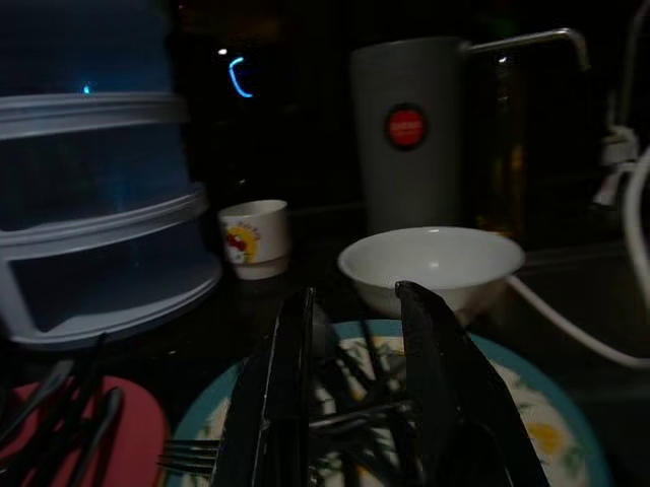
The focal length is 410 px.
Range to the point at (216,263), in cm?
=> 51.5 centimetres
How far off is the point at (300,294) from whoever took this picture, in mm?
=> 103 millimetres
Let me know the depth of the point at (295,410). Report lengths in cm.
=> 6.7 centimetres
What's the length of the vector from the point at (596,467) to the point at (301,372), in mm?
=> 181 millimetres
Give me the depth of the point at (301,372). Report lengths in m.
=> 0.075 metres
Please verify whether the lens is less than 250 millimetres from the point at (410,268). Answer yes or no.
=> no
